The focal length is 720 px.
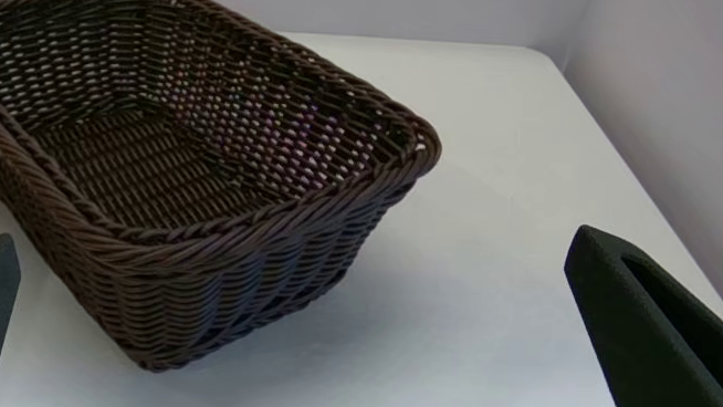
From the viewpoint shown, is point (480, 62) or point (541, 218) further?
point (480, 62)

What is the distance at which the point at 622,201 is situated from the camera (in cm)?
53.1

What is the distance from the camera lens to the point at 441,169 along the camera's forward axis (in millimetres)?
537

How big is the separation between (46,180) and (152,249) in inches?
2.55

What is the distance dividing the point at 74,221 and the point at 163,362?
85 mm

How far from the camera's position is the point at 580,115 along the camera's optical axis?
0.64 meters

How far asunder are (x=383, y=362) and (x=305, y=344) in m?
0.04

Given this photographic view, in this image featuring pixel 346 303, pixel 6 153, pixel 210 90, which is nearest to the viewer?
pixel 6 153

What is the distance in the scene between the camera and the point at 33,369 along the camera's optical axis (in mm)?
316

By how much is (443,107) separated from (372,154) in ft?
0.78

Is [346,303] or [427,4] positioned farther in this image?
[427,4]

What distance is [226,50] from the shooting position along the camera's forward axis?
0.47 meters

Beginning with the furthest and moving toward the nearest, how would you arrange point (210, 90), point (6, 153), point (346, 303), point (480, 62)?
point (480, 62)
point (210, 90)
point (346, 303)
point (6, 153)

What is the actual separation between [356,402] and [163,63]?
30.1cm

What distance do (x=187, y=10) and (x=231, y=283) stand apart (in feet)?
0.85

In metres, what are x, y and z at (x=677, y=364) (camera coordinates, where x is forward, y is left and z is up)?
(0.098, -0.039, -0.021)

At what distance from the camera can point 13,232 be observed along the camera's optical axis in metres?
0.40

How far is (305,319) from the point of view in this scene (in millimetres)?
379

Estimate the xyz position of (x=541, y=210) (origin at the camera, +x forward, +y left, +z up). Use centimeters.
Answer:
(50.8, -11.6, -0.7)

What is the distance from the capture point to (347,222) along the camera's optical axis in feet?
1.12

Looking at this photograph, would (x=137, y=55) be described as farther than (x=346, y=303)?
Yes

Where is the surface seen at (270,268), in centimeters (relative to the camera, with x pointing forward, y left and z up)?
(32.3, 4.2, -2.9)

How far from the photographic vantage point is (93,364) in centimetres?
32.6
